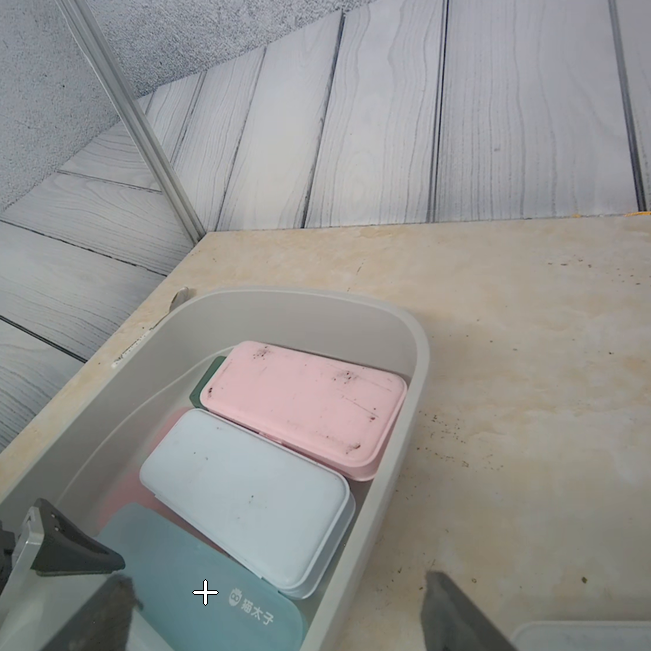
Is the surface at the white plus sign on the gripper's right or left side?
Left.
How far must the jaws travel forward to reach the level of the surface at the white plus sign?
12.2 centimetres.
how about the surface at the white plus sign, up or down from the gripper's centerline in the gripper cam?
Down.
